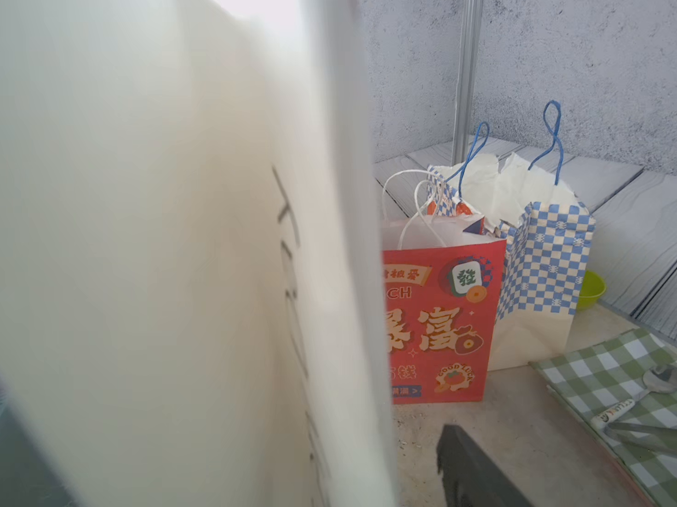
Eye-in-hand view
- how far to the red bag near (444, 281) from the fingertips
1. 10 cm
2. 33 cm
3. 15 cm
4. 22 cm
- 2.
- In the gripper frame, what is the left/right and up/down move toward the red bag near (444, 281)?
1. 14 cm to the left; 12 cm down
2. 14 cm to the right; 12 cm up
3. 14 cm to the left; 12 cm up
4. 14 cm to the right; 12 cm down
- 4.
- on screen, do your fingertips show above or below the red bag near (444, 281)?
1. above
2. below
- 2.
